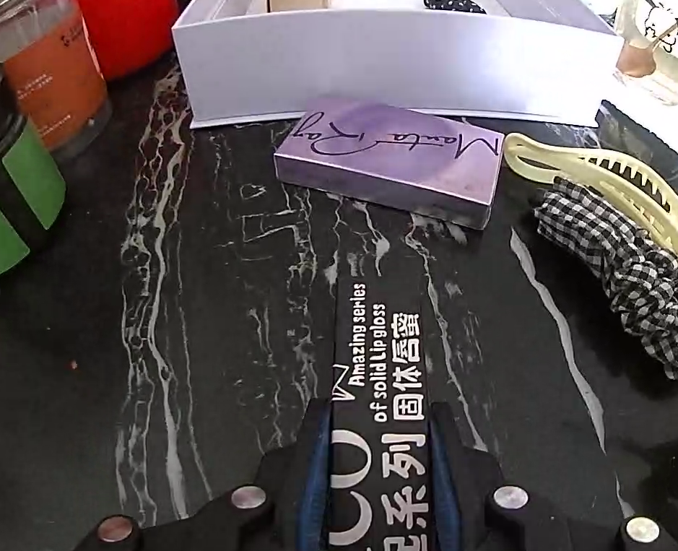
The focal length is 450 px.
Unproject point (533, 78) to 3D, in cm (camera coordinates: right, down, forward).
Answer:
(9.6, -10.1, 19.3)

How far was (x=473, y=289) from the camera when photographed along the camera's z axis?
0.153 metres

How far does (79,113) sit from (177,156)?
7.1 centimetres

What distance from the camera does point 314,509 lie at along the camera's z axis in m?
0.081

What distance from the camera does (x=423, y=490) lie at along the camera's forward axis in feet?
0.319

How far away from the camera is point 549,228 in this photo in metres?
0.155

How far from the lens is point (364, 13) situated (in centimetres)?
17.0

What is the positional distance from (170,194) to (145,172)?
0.083 ft

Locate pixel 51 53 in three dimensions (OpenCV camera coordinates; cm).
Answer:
(-14.6, -11.2, 16.8)

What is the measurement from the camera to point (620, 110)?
221 mm

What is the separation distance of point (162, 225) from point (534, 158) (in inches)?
6.46

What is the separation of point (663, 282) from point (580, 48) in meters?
0.129

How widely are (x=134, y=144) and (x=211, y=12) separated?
8.8cm

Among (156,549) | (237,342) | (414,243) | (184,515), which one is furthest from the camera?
(414,243)

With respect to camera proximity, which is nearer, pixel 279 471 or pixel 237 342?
pixel 279 471

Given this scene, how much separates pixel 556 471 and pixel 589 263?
0.248 feet

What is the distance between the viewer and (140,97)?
9.60 inches

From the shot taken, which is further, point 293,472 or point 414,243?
point 414,243

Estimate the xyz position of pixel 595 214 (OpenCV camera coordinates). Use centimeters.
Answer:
(9.3, -2.4, 14.2)

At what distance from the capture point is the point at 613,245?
133 mm

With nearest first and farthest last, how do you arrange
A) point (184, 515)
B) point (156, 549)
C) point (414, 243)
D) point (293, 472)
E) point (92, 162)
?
point (156, 549)
point (293, 472)
point (184, 515)
point (414, 243)
point (92, 162)

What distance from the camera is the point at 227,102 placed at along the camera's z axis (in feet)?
0.675

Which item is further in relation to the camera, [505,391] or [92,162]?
[92,162]
